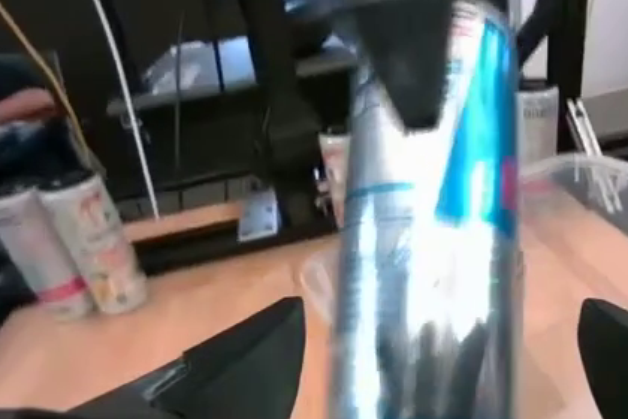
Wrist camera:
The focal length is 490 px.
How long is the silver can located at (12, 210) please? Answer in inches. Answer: About 6.0 in, I think.
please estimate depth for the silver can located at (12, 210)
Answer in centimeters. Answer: The silver can located at (12, 210) sits about 46.4 cm away.
